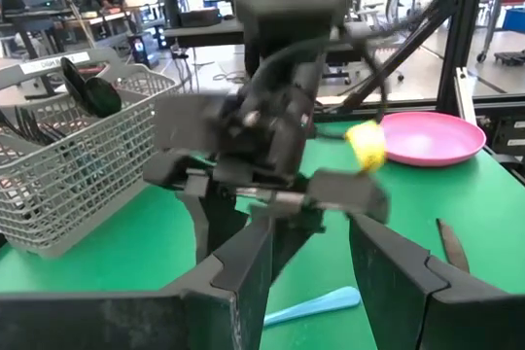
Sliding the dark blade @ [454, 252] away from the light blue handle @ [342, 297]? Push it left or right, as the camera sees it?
Right
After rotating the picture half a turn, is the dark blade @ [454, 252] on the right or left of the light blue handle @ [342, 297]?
Left
